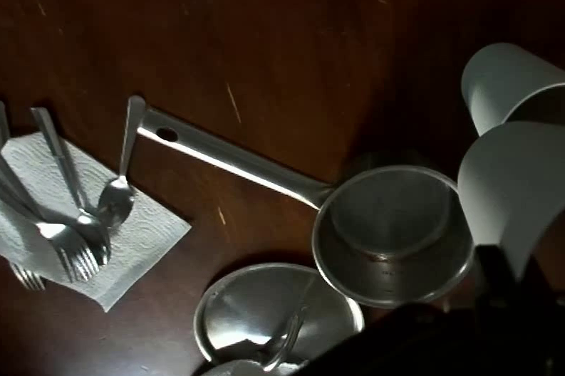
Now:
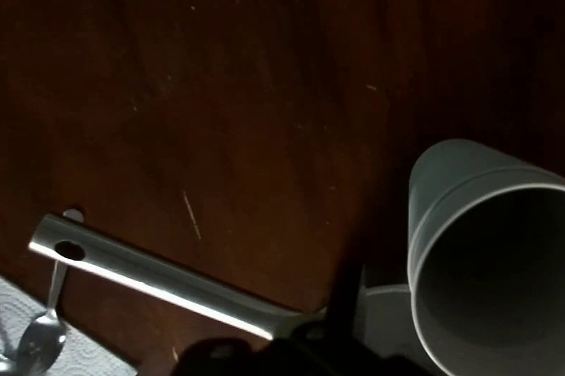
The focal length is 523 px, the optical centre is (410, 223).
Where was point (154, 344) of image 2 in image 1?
[204, 205]
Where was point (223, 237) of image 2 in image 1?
[259, 122]
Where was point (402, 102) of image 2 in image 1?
[407, 15]
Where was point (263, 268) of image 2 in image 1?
[291, 147]
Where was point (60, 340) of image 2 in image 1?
[130, 200]
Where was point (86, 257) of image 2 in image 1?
[178, 139]
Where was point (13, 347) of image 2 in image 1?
[92, 204]
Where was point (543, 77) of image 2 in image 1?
out of view
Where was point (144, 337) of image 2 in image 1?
[196, 200]
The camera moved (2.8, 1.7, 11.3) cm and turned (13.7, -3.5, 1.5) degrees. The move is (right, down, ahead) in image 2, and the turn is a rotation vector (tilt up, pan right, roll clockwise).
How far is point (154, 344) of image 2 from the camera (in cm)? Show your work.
Match in image 1: (204, 205)
Lens distortion: small
Corrected for the turn = (204, 205) rotated by (-13.7, 3.5, -1.5) degrees = (237, 336)
Parallax in x = 237 - 154 = 83 px
Pixels from centre = 237 - 410 = -173 px
Depth = (focal length * move right - pixels from centre * move ahead) / parallax = (523 * 2.8 - (-173) * 11.3) / 83 = (1464.4 - (-1954.9)) / 83 = 3419.3 / 83 = 41.2 cm
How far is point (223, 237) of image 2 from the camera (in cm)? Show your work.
Match in image 1: (259, 122)
Lens distortion: small
Corrected for the turn = (259, 122) rotated by (-13.7, 3.5, -1.5) degrees = (294, 252)
Parallax in x = 294 - 223 = 71 px
Pixels from centre = 294 - 410 = -116 px
Depth = (focal length * move right - pixels from centre * move ahead) / parallax = (523 * 2.8 - (-116) * 11.3) / 71 = (1464.4 - (-1310.8)) / 71 = 2775.2 / 71 = 39.1 cm
